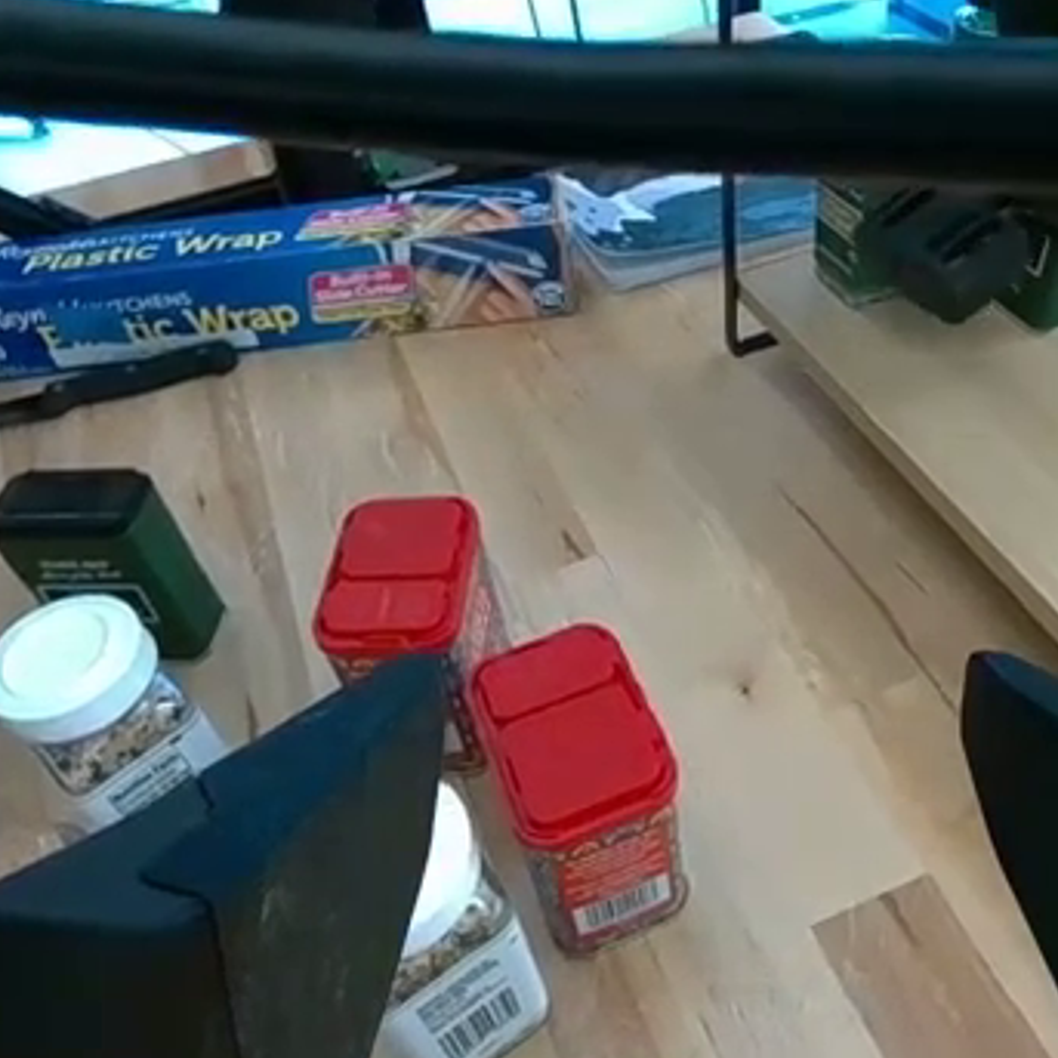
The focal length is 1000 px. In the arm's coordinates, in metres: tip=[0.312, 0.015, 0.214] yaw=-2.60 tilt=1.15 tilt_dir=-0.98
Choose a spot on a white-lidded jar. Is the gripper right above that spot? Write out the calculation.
White-lidded jar: pixel (78, 689)
Spot straight below the gripper: below the image
Gap right in the image ≈ -0.171 m
Gap up in the image ≈ 0.097 m
Image right, in the arm's axes = (cos(yaw), sin(yaw)) = (cos(-2.60), sin(-2.60)) = (-0.857, -0.516)
Image up, in the arm's axes = (-sin(yaw), cos(yaw)) = (0.516, -0.857)
Move = gap right × image right + gap up × image up = -0.171 × (-0.857, -0.516) + 0.097 × (0.516, -0.857) = (0.197, 0.005) m
Target = tip + move = (0.312, 0.015) + (0.197, 0.005) = (0.509, 0.020) m
Distance to move = √(0.197² + 0.005²) = 0.197 m
Lined up (within 0.02 m)? 0.197 ≥ 0.02, so no
